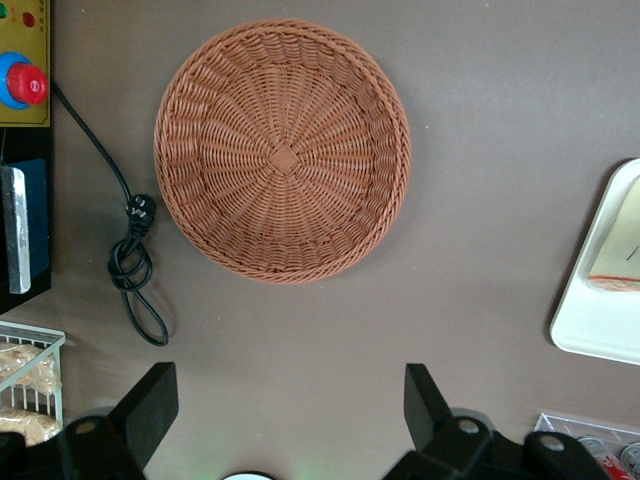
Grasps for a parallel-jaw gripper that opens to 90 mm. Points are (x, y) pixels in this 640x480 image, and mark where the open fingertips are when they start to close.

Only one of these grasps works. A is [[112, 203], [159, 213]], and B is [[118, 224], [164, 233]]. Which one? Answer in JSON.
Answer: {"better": "B", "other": "off_balance"}

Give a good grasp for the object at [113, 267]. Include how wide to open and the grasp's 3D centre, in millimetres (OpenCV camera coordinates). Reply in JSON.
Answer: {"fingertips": [[113, 231], [156, 247]], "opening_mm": 63, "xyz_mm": [-258, -8, 533]}

